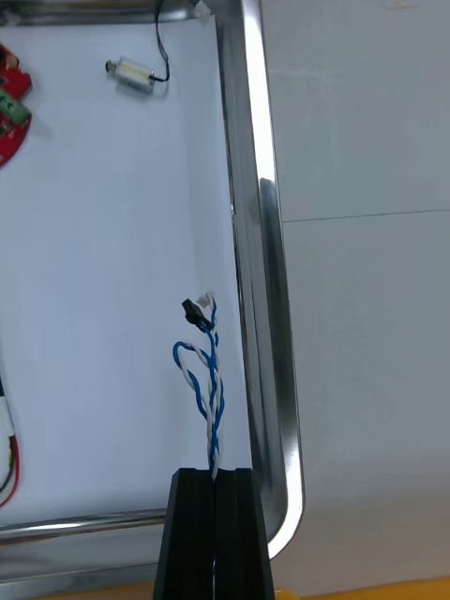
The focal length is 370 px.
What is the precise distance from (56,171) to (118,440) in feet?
0.548

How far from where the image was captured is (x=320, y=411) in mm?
233

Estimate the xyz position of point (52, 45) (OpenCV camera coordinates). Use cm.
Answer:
(-9.9, -15.3, 22.1)

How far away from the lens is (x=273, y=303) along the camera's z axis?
0.660 ft

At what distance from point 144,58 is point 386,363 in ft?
0.796

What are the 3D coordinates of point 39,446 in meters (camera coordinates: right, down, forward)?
(-0.107, 0.089, 0.221)

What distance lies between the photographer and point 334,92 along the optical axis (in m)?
0.234

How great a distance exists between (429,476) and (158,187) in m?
0.252

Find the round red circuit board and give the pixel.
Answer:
(11, 103)

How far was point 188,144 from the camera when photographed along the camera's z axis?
8.90 inches

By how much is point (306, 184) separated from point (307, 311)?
3.16 inches

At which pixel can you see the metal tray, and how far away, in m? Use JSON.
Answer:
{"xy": [268, 281], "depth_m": 0.202}

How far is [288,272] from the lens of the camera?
232mm

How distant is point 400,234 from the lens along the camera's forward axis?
0.775 feet

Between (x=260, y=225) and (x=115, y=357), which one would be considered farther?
(x=115, y=357)

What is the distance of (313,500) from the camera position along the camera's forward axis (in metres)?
0.233

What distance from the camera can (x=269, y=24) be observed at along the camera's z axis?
0.232 meters

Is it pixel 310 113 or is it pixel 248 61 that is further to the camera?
pixel 310 113

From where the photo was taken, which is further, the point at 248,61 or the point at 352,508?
the point at 352,508
